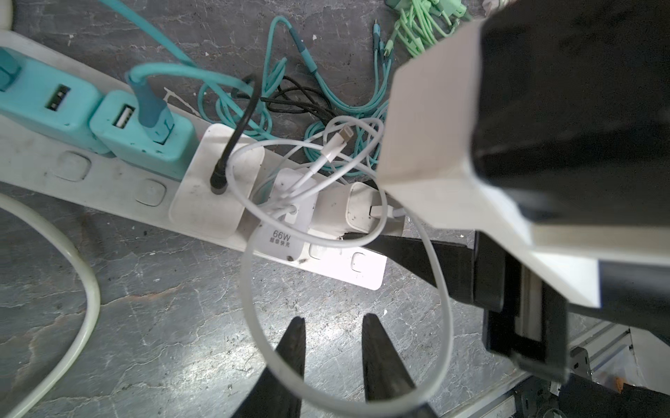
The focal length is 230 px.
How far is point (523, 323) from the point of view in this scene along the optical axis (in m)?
0.086

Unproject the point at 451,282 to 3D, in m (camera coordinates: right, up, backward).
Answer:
(0.047, -0.032, -0.095)

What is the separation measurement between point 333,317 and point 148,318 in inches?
5.89

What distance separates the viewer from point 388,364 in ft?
0.219

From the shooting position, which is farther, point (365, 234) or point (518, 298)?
point (365, 234)

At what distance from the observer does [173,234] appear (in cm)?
18.4

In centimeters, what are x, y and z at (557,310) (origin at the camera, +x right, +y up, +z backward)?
(7.6, -3.6, -8.0)

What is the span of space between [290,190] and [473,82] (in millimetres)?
107

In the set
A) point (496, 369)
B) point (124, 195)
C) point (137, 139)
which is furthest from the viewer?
point (496, 369)

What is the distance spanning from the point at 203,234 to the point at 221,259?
0.294ft

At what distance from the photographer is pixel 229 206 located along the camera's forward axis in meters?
0.121

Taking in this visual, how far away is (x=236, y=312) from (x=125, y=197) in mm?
113

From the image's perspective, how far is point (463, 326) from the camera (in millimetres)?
301

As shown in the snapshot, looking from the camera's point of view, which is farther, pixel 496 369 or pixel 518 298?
pixel 496 369

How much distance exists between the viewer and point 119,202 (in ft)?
0.493

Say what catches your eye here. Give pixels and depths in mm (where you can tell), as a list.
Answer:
- white power strip (108, 185): 149 mm
- white cable (246, 290)

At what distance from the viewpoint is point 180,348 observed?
0.178 meters

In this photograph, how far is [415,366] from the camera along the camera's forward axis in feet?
0.866
